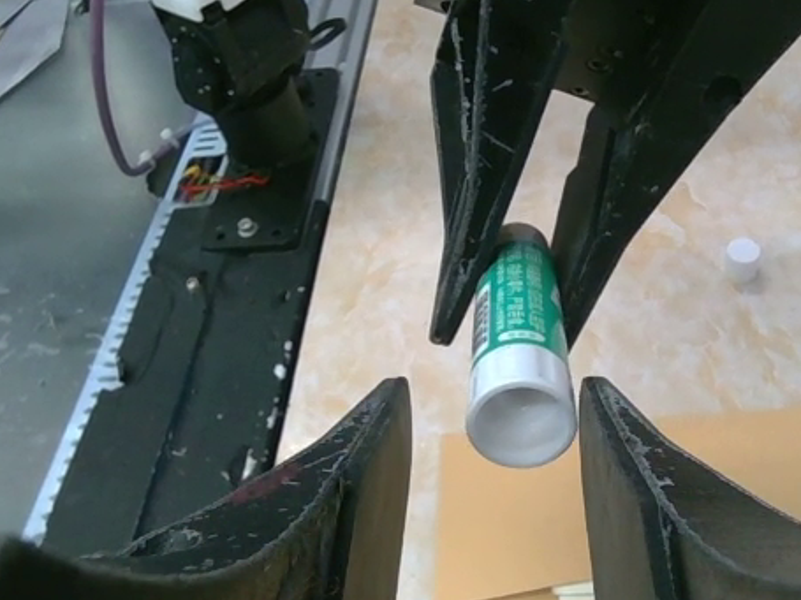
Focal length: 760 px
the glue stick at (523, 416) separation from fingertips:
17 mm
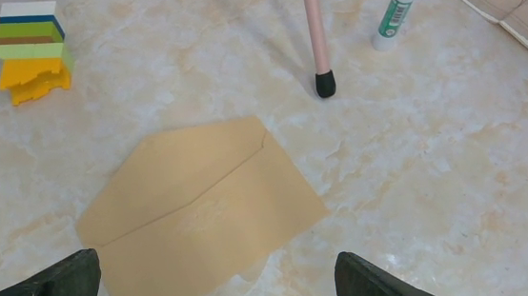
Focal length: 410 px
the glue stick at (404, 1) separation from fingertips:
366 mm
